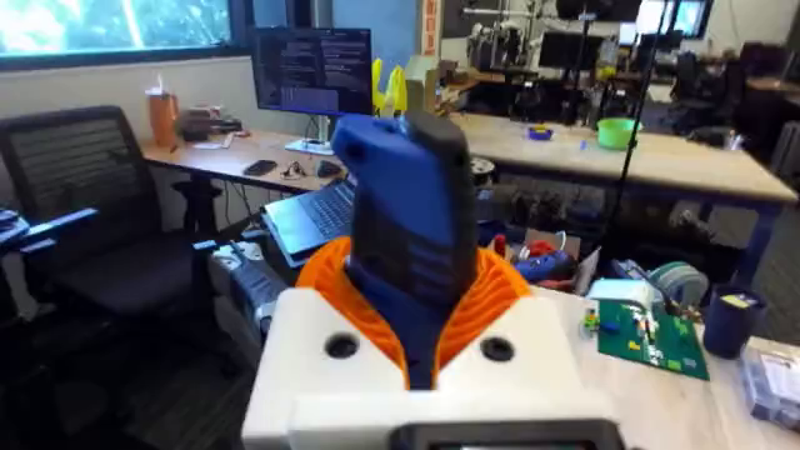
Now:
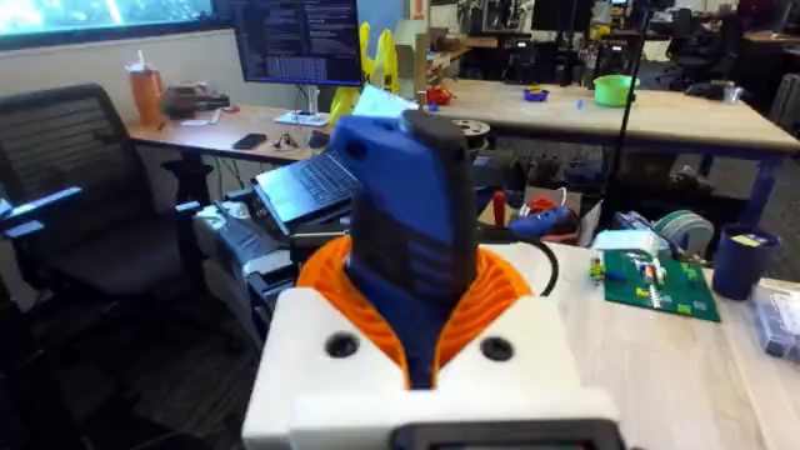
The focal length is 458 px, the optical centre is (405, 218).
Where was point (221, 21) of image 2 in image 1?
[239, 49]
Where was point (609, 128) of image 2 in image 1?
[610, 171]
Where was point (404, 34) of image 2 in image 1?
[415, 69]
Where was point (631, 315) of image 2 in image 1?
[623, 369]
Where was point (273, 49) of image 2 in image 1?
[288, 79]
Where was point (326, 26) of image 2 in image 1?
[341, 61]
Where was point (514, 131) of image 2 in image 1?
[517, 170]
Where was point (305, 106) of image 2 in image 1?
[315, 135]
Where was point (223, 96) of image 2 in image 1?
[235, 121]
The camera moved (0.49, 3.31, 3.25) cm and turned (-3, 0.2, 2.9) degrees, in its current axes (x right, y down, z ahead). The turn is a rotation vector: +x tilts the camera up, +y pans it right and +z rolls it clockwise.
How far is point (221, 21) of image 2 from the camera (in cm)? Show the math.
In image 1: (239, 49)
Lens distortion: small
Corrected for the turn = (239, 49) rotated by (3, -0.2, -2.9) degrees = (225, 30)
Disparity in y = 30 - 21 = 9 px, too small to triangulate
Estimated depth ~ 262.3 cm
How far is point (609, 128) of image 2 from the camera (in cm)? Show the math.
In image 1: (610, 171)
Lens distortion: small
Corrected for the turn = (610, 171) rotated by (3, -0.2, -2.9) degrees = (606, 136)
Disparity in y = 136 - 128 = 8 px, too small to triangulate
Estimated depth ~ 197.0 cm
